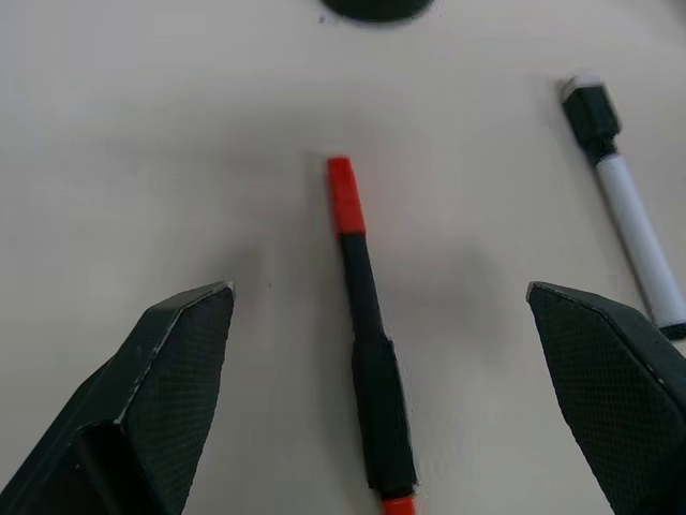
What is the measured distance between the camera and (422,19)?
19.0 centimetres

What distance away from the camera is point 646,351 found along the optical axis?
65mm

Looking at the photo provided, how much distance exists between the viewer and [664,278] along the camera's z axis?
5.77 inches

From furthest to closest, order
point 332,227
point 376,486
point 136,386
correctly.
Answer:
point 332,227, point 376,486, point 136,386

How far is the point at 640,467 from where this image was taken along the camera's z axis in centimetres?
6.4

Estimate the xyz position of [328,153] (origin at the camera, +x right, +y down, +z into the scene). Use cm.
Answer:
(-0.5, -4.0, 15.9)

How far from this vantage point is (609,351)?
0.070 meters

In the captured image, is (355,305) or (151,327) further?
(355,305)

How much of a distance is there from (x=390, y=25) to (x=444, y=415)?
0.163 meters

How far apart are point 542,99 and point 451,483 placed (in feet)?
0.499

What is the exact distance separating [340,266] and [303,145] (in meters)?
0.050

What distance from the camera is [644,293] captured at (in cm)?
14.5

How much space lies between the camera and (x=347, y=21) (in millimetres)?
186

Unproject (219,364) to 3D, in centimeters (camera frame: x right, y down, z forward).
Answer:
(-2.6, 2.2, 9.0)

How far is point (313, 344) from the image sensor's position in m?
0.131

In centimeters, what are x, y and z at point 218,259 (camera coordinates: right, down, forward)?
(-4.1, -0.1, 13.9)

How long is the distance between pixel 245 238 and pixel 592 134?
0.459ft

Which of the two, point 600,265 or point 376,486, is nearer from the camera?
point 376,486

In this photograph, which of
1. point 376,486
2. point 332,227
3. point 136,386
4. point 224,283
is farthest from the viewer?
point 332,227

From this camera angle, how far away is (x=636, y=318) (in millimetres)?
72

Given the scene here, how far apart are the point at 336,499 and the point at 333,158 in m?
0.111

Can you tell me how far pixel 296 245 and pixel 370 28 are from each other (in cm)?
10.9

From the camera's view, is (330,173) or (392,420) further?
(330,173)
